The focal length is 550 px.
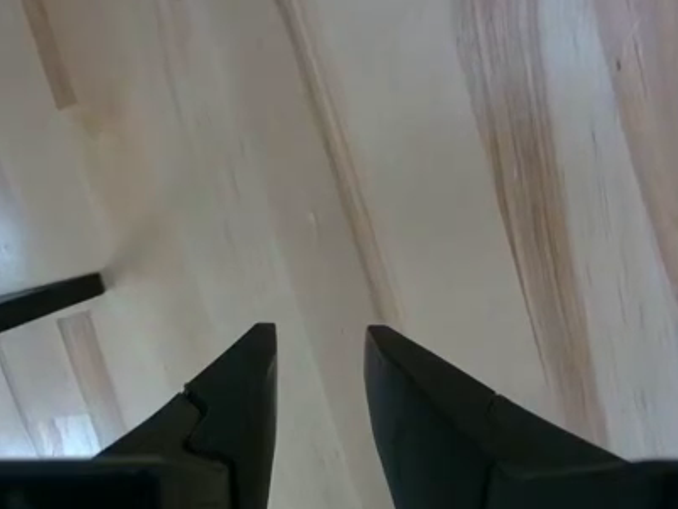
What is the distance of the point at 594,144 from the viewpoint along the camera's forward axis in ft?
0.734

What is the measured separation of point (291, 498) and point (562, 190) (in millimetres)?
194

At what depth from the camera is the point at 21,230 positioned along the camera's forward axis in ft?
0.937

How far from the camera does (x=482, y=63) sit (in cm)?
22.6

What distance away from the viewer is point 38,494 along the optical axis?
0.108ft

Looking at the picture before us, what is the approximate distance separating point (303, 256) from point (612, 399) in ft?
0.467

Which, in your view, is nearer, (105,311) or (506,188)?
(506,188)

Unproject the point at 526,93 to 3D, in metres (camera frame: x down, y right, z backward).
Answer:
(-0.063, 0.073, -0.225)

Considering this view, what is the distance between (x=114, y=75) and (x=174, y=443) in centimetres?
24.6

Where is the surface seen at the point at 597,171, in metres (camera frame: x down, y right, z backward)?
(-0.032, 0.099, -0.225)

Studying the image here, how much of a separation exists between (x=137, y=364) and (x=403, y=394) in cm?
23.5

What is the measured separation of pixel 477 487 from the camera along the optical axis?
2.47 inches

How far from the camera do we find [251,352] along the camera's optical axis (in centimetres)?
9.0

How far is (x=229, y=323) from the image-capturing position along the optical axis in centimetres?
26.9

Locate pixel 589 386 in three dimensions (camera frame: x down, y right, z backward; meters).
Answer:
(0.055, 0.102, -0.240)

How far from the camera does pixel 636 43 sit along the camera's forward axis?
215mm

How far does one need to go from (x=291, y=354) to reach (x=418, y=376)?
18.8cm

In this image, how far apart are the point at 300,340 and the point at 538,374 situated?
0.105 meters

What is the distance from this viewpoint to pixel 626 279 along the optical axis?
9.06 inches

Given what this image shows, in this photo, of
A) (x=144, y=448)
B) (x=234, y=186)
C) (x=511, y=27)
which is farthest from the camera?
(x=234, y=186)

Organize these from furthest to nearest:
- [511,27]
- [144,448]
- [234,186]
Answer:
1. [234,186]
2. [511,27]
3. [144,448]

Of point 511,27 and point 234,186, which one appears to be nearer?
point 511,27

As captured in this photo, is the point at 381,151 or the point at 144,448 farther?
the point at 381,151
